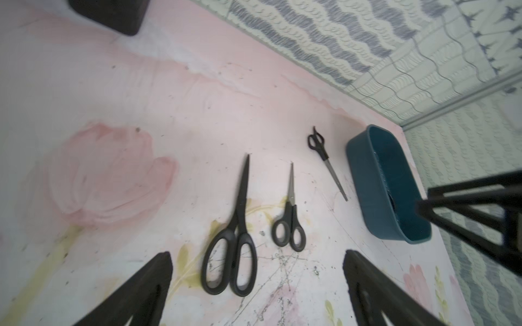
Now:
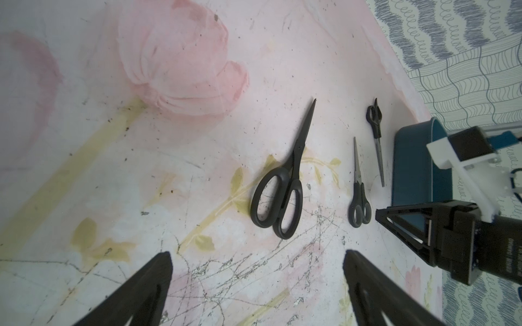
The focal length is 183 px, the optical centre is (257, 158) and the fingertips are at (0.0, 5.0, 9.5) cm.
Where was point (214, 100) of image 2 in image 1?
[147, 196]
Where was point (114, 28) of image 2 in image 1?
[46, 178]
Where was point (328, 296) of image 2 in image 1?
out of view
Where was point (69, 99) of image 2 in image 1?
[9, 251]
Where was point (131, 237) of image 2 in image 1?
out of view
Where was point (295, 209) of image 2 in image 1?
[251, 261]
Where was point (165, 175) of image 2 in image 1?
[107, 281]
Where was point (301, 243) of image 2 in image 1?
[266, 292]
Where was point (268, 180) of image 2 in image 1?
[214, 245]
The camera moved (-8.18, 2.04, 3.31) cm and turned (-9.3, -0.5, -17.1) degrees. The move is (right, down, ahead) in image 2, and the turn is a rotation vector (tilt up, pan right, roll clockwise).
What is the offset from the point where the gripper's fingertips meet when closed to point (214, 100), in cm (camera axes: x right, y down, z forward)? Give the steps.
Match in image 1: (147, 196)
Lens distortion: small
With the camera's turn undone = (147, 196) rotated by (9.3, 0.5, 17.1) degrees = (148, 133)
Shift in x = 148 - 214 = -66 px
Pixels from centre = 148 - 257 = -109 px
Depth = (focal length · move right - pixels from centre · move ahead) / shift = (183 · (-8.18) - (-109) · 3.31) / (-66) = (-1496.94 - (-360.79)) / (-66) = -1136.15 / (-66) = 17.2 cm
Right of the camera ≈ -4.0 cm
Down from the camera ≈ -5.1 cm
From the fingertips = (right, down, depth) - fingertips = (-4.0, -5.1, 17.2) - (0.0, 5.0, 9.5) = (-4.0, -10.1, 7.7) cm
If I closed now, would that point be between the fingertips? no
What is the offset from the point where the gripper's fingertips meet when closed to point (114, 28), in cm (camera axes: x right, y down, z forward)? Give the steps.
Match in image 1: (46, 178)
Lens distortion: small
With the camera's turn undone = (46, 178) rotated by (9.3, 0.5, 17.1) degrees = (53, 85)
Shift in x = 53 - 114 = -61 px
Pixels from centre = 53 - 257 = -204 px
Depth = (focal length · move right - pixels from centre · move ahead) / shift = (183 · (-8.18) - (-204) · 3.31) / (-61) = (-1496.94 - (-675.24)) / (-61) = -821.7 / (-61) = 13.5 cm
Right of the camera ≈ -10.5 cm
Down from the camera ≈ -9.0 cm
From the fingertips = (right, down, depth) - fingertips = (-10.5, -9.0, 13.5) - (0.0, 5.0, 9.5) = (-10.5, -14.0, 4.0) cm
If I closed now, would that point be between the fingertips? no
